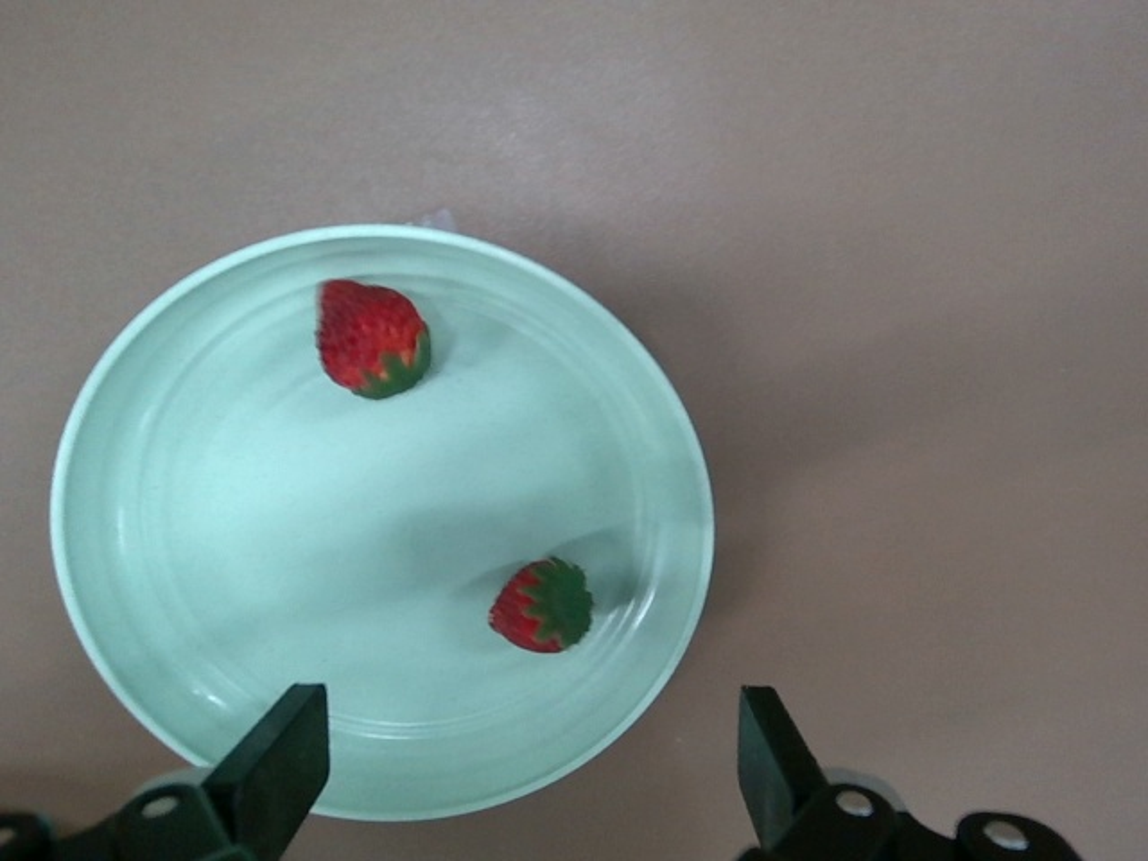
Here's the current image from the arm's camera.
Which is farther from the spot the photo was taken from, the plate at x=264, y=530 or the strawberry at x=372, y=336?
That's the plate.
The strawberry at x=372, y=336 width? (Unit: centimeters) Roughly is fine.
I'd say 3 cm.
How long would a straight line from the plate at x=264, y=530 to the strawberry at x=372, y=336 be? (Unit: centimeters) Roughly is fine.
Roughly 8 cm.
